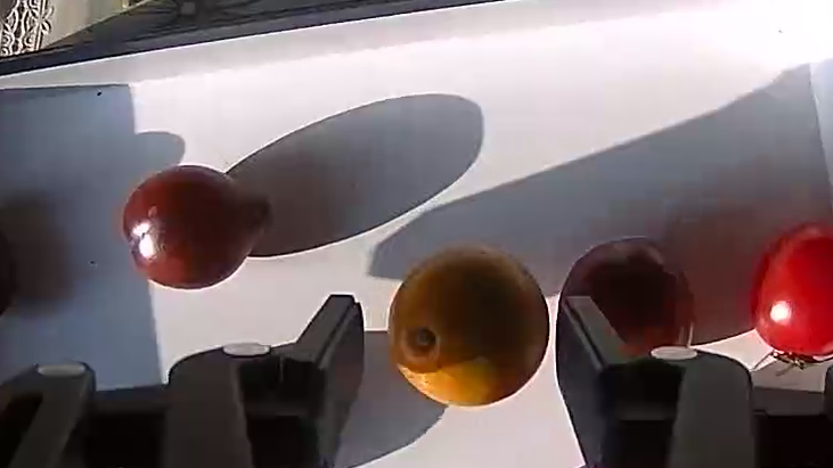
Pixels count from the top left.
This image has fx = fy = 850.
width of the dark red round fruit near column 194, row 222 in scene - 1.4 in
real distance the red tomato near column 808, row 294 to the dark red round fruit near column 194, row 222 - 6.6 in
